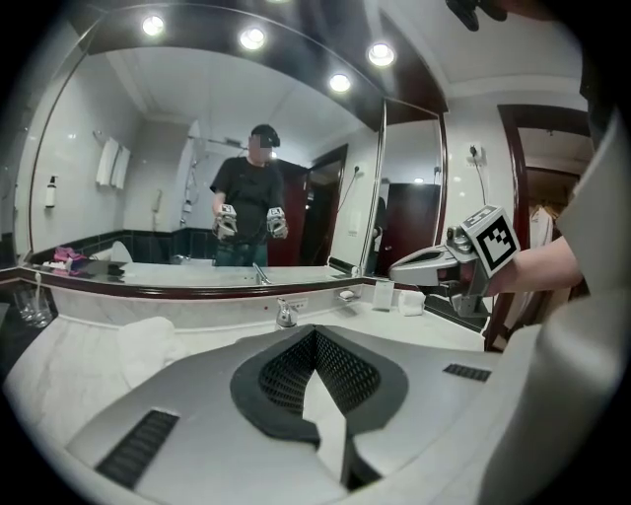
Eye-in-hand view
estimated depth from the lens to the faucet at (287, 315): 36 cm.
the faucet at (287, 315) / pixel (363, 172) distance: 115 cm.
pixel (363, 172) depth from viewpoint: 106 cm.
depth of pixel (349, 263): 115 cm.
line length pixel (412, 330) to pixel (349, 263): 70 cm.
